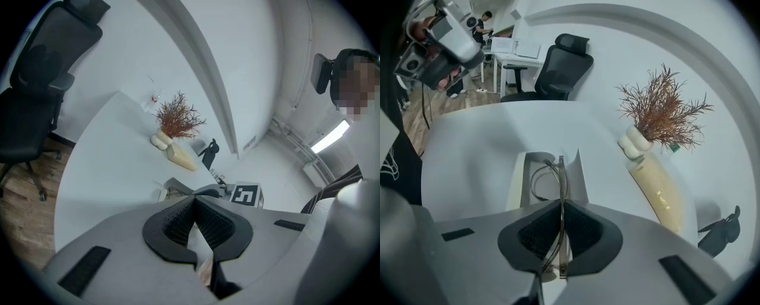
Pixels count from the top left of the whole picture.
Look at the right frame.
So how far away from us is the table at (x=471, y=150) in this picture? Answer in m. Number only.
0.128
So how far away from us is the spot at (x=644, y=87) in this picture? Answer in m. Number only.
0.541
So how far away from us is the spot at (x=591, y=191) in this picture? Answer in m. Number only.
0.178
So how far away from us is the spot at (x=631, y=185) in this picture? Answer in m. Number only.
0.229
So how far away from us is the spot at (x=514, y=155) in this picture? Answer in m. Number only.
0.160
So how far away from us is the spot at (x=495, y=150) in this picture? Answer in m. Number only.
0.150
